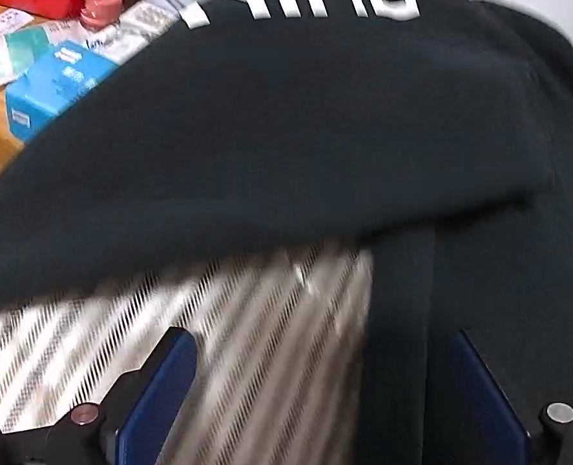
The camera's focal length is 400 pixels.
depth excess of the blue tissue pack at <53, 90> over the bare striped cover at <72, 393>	16.8 centimetres
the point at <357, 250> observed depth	16.2 centimetres
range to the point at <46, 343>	10.1 centimetres
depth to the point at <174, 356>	9.7 centimetres
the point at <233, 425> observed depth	11.2 centimetres
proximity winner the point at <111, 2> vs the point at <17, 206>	The point at <17, 206>
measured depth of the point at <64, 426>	6.6 centimetres
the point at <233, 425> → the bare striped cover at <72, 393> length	5.0 centimetres
